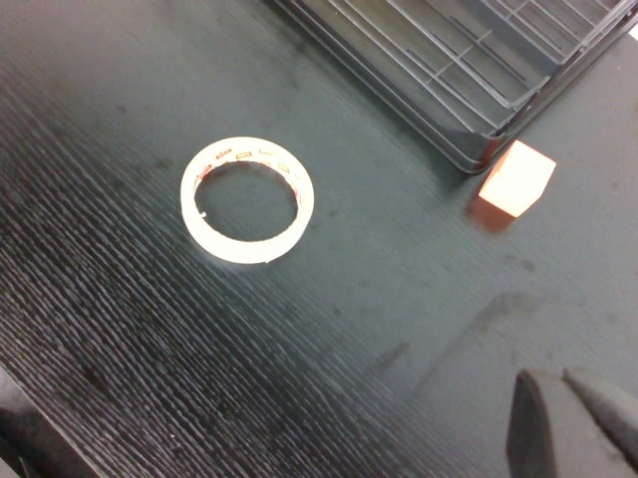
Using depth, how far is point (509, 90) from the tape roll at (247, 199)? 24.5 centimeters
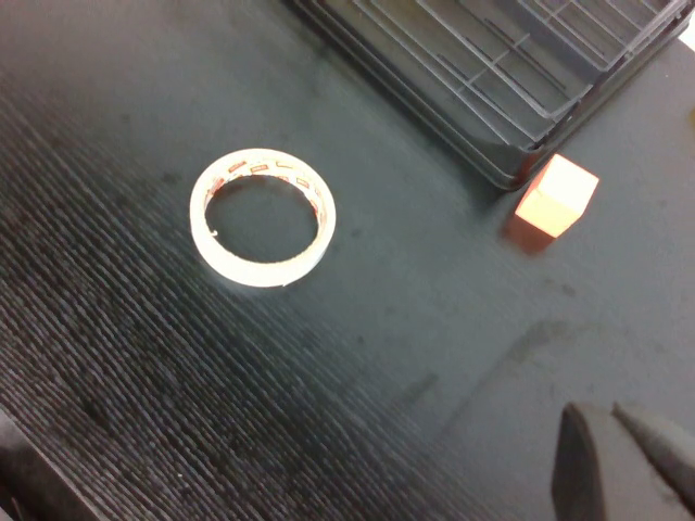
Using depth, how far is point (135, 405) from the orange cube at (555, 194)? 30.5 centimeters
